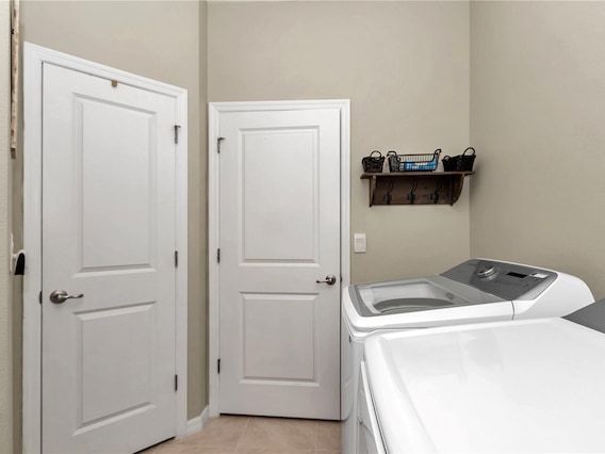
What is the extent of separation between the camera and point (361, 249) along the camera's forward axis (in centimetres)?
203

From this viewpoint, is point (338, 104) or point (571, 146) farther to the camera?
point (338, 104)

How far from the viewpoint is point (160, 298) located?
72.6 inches

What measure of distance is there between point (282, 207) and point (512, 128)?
141 cm

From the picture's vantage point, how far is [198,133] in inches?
78.6

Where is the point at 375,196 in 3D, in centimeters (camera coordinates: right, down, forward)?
(51, -21, 201)

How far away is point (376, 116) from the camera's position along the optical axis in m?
2.01

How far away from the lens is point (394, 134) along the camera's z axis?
2000 millimetres

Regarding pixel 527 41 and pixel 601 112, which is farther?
pixel 527 41

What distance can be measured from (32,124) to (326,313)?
191 centimetres

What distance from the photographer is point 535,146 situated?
1.31m

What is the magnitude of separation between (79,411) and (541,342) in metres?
2.11

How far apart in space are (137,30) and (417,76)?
1.76 meters

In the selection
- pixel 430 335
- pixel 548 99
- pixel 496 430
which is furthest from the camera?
pixel 548 99

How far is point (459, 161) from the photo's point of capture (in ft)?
5.88

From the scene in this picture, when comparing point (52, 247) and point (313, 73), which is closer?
point (52, 247)

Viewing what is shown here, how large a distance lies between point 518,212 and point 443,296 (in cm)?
65

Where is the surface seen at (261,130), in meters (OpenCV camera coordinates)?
(-0.28, -0.67, 2.08)

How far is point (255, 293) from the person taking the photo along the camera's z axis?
2084 millimetres

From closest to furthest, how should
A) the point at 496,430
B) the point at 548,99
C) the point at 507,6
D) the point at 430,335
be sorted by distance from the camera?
the point at 496,430 → the point at 430,335 → the point at 548,99 → the point at 507,6

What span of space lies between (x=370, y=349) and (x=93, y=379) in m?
1.69

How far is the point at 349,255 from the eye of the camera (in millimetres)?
2024

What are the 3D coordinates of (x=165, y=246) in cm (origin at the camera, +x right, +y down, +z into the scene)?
(-84, 12, 185)
